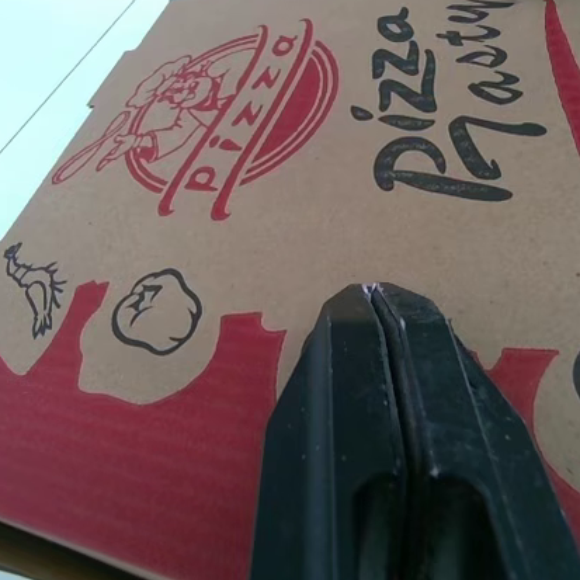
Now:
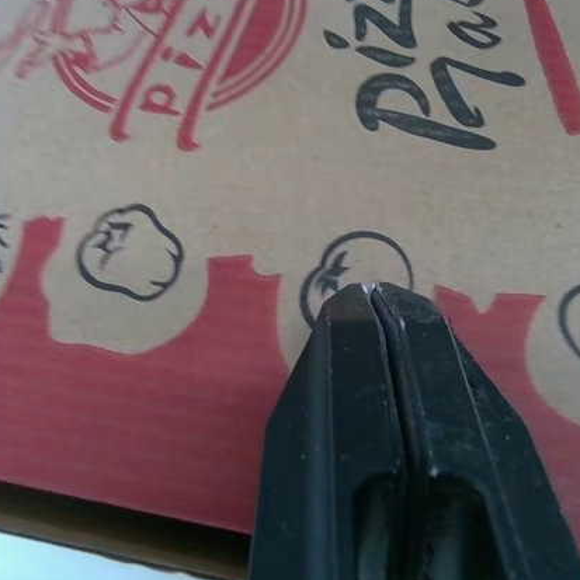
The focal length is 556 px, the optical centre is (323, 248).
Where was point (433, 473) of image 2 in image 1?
on the gripper
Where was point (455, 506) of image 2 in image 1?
on the gripper
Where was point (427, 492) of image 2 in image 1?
on the gripper
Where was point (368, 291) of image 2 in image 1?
on the gripper
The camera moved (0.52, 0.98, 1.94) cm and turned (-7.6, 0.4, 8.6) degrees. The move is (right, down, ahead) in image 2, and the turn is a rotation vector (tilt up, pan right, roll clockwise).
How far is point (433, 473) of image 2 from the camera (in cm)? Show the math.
Match in image 1: it moves with the camera, so can't triangulate
Depth ≈ 5.6 cm
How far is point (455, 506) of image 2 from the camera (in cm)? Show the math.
Match in image 1: it moves with the camera, so can't triangulate
Depth ≈ 5.7 cm
